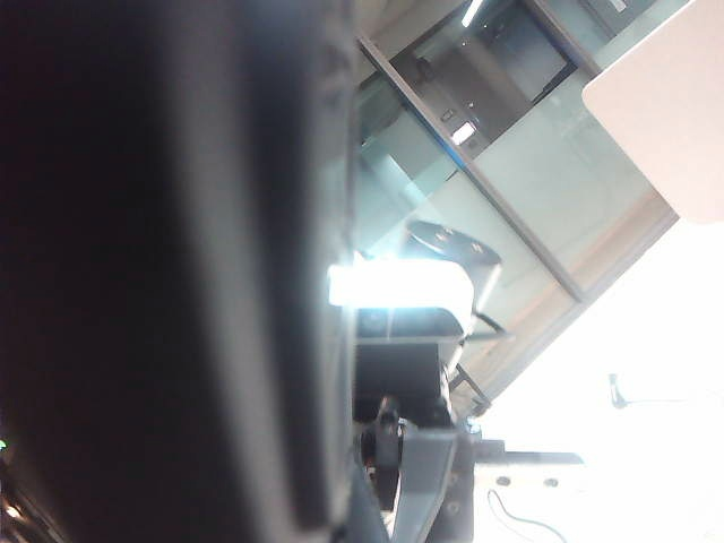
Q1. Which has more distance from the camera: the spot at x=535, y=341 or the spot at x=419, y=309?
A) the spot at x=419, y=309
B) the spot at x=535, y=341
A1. B

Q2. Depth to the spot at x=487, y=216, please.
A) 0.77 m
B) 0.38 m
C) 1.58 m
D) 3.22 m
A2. D

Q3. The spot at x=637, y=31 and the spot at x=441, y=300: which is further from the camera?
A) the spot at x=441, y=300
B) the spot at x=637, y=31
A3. B

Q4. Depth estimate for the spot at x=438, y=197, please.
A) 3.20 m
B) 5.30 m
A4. A

